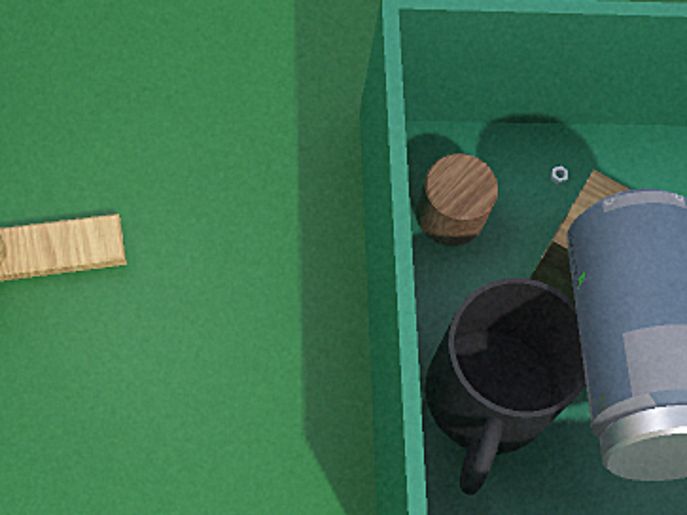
Question: Between the cylinder near (457, 199) and the spot at pixel (672, 203), which is further from where the shot was taken? Tell me briefly.
Answer: My answer is the cylinder near (457, 199).

Question: Which sits closer to the camera, the spot at pixel (504, 430) or the spot at pixel (655, 163), in this frame? Tell me briefly.
Answer: The spot at pixel (504, 430) is the nearer one.

Question: Tell which is farther away: the spot at pixel (663, 182) or the spot at pixel (387, 451). Tell me briefly.
Answer: I think the spot at pixel (663, 182).

